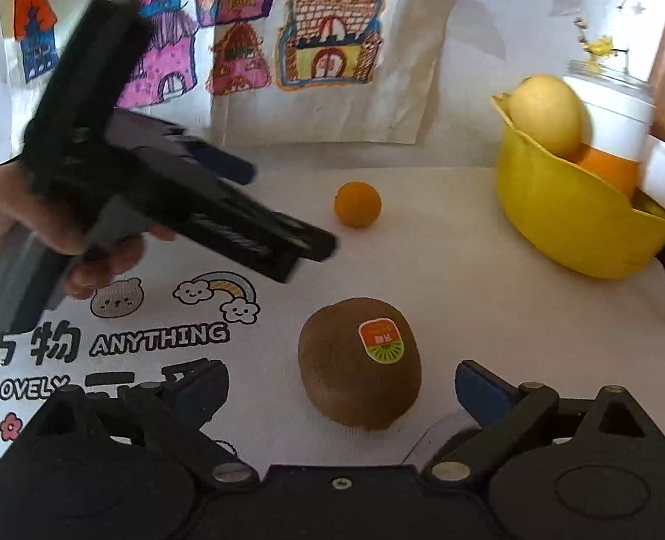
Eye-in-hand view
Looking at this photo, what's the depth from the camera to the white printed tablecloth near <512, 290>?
Approx. 24.8 cm
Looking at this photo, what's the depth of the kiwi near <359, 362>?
Approx. 15.0 cm
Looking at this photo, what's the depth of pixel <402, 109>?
Approx. 30.9 cm
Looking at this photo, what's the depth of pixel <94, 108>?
Approx. 10.7 cm
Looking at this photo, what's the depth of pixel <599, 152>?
Approx. 21.1 cm
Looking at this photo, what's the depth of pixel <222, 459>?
Approx. 5.7 cm
